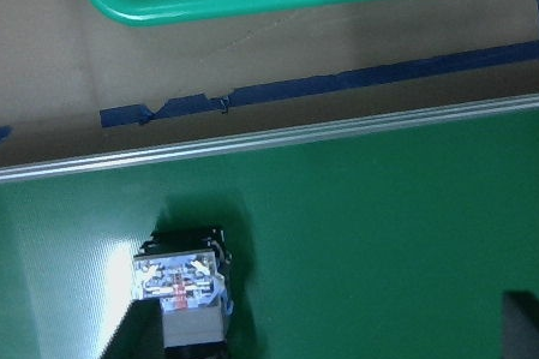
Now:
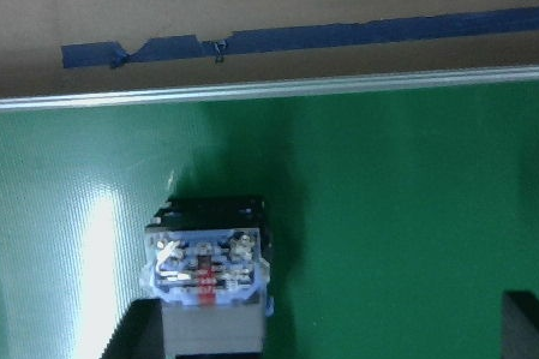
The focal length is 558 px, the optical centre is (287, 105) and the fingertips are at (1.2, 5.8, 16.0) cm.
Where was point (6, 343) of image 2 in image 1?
[39, 352]
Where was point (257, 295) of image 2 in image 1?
[216, 300]
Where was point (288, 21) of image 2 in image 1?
[277, 77]
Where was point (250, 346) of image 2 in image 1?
[215, 337]
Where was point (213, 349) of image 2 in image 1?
[188, 341]
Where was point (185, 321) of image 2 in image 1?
[167, 322]
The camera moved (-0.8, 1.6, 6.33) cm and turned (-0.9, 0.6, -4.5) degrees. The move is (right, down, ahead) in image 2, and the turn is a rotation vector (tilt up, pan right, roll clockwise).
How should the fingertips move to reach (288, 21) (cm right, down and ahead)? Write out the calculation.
In image 1: (277, 77)
Lens distortion: small
Without the rotation = (277, 77) rotated by (0.9, -0.6, 4.5) degrees = (274, 67)
Shift in y = 67 − 21 = 46 px
Pixels from centre = 67 − 105 = -38 px
Depth = (focal length × move down − pixels from centre × move ahead) ÷ shift = (558 × 1.6 − (-38) × 6.33) ÷ 46 = (892.8 − (-240.54)) ÷ 46 = 1133.34 ÷ 46 = 24.6 cm
Right of the camera = (x − centre x) × depth ÷ focal length = (288 − 287) × 24.6 ÷ 558 = 0.0 cm
Down from the camera = (y − centre y) × depth ÷ focal length = (21 − 105) × 24.6 ÷ 558 = -3.7 cm
Offset = (right, down, depth) − fingertips = (0.0, -3.7, 24.6) − (1.2, 5.8, 16.0) = (-1.2, -9.5, 8.6) cm
If I closed now, would that point be between the fingertips? no
